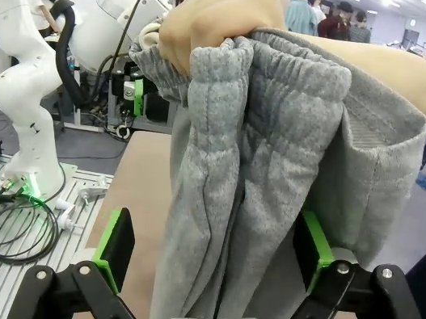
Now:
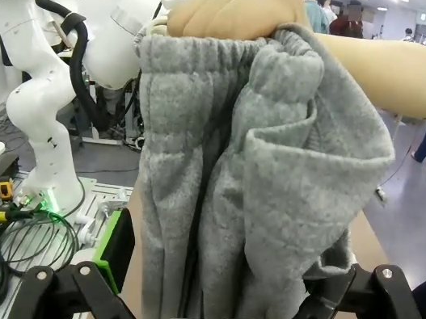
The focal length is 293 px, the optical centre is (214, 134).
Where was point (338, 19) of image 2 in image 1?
[327, 19]
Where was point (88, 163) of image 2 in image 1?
[69, 149]
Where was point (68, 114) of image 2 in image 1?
[51, 99]
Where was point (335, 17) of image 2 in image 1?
[324, 17]
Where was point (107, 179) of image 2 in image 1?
[88, 166]
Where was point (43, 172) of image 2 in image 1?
[25, 157]
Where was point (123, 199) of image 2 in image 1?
[103, 186]
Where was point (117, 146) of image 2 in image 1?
[98, 133]
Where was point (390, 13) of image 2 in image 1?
[380, 17]
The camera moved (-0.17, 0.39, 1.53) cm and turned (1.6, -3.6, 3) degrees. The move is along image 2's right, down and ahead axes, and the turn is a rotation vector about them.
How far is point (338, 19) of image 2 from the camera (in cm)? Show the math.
In image 1: (327, 19)
Lens distortion: too large to triangulate
Depth by eye ≈ 362.5 cm
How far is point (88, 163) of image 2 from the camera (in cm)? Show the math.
In image 1: (69, 149)
Lens distortion: too large to triangulate
Depth by eye ≈ 228.1 cm
